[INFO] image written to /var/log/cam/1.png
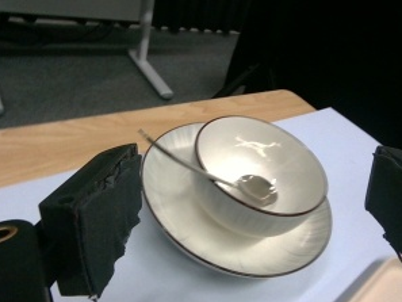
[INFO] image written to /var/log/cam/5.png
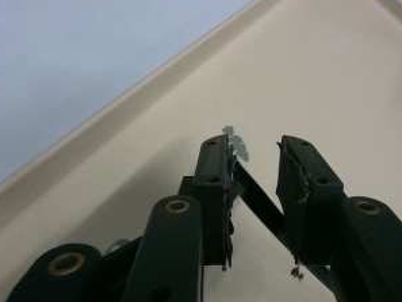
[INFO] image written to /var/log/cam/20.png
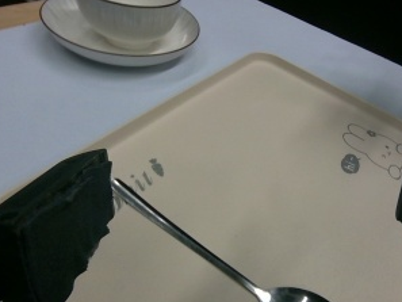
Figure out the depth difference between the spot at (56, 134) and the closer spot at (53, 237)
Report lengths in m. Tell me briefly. The spot at (56, 134) sits 0.19 meters further back.
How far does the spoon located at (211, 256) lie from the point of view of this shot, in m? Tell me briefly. Around 0.20 meters.
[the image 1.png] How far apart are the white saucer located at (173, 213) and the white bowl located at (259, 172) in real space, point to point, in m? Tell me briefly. Straight line: 0.09 meters.
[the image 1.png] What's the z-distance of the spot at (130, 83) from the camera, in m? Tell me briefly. Roughly 1.58 meters.
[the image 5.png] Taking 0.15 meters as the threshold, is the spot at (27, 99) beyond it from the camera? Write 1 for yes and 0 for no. 0
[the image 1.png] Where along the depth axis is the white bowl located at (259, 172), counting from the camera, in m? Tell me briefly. It's about 0.27 meters away.
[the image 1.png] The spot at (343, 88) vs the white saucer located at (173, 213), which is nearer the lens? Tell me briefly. The white saucer located at (173, 213) is nearer the lens.
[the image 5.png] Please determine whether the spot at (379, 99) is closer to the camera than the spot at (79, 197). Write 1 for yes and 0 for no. 0
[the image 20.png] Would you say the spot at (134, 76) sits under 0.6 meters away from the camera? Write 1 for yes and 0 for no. 1
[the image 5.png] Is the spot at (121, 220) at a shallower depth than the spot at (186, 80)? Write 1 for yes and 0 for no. 1
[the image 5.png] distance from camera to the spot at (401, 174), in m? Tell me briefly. The spot at (401, 174) sits about 0.17 meters away.
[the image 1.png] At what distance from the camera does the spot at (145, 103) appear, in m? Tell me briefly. Depth: 1.49 meters.
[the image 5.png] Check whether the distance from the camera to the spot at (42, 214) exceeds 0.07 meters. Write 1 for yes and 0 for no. 1
